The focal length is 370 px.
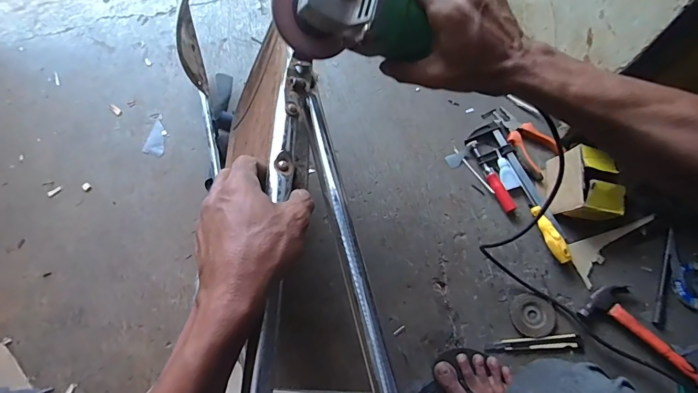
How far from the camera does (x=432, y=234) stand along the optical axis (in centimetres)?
69.4

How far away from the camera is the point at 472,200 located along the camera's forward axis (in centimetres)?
71.0

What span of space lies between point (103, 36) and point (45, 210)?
0.419 meters

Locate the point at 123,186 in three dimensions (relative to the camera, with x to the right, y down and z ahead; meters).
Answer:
(-0.457, -0.021, 0.752)

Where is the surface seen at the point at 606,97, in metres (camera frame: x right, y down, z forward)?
(0.221, -0.084, 0.318)

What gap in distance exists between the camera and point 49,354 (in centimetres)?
65.2

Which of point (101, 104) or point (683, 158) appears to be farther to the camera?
point (101, 104)

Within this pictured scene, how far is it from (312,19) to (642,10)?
43.0 centimetres

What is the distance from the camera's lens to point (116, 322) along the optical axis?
66.9cm

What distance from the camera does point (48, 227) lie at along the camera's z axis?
2.378ft

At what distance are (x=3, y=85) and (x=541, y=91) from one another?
42.38 inches

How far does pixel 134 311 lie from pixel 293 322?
0.299m

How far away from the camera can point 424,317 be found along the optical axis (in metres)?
0.653

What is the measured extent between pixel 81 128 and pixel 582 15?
0.971m

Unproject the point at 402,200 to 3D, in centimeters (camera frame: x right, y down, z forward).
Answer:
(10.4, 0.8, 71.7)

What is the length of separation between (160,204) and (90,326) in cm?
24.7

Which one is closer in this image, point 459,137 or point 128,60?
point 459,137

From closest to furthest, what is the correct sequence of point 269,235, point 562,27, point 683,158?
point 269,235 → point 683,158 → point 562,27

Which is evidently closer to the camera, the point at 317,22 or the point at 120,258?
the point at 317,22

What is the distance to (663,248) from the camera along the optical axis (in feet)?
2.185

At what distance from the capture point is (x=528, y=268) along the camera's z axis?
67.0 cm

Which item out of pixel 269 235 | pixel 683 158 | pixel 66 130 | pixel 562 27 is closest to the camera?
pixel 269 235

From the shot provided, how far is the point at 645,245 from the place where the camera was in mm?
674
